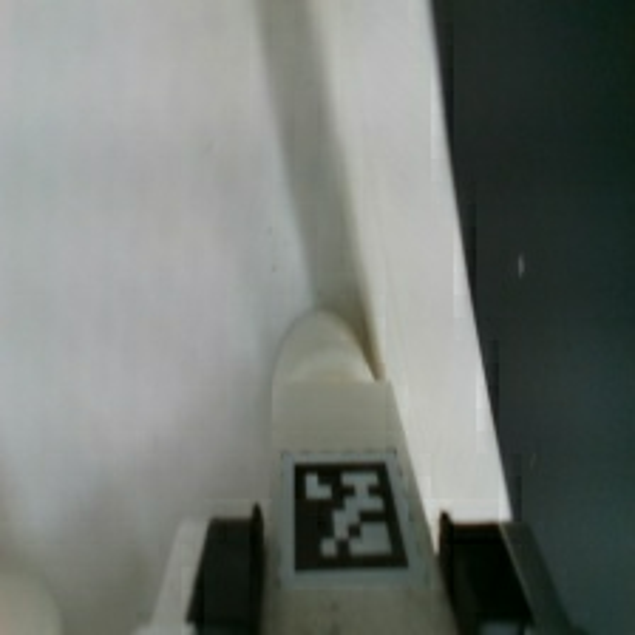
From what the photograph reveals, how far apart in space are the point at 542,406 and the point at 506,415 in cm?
1.4

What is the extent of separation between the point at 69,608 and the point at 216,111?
10.8cm

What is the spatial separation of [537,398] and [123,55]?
0.506 ft

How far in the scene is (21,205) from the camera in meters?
0.137

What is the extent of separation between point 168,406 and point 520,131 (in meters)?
0.129

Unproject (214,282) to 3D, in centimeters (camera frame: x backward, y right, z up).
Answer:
(-14.6, -3.5, 0.6)

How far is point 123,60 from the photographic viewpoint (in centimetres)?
13.5

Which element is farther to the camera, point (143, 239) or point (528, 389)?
point (528, 389)

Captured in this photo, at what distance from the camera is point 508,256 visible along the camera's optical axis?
157 millimetres

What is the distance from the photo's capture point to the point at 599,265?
6.33 inches

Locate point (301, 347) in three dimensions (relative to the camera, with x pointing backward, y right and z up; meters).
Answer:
(-0.139, -0.006, -0.006)

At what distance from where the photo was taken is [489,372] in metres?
0.162

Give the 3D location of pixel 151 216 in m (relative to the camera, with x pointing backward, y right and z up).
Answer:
(-0.141, -0.054, 0.017)

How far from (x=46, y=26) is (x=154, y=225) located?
0.043 meters

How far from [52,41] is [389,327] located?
110 millimetres

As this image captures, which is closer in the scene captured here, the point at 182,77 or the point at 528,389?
the point at 182,77

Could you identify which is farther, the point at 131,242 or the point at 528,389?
the point at 528,389

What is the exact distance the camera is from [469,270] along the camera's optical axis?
0.156 metres

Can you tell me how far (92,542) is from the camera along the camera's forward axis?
15.2cm

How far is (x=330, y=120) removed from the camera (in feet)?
0.469

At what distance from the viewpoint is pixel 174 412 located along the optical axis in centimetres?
15.0
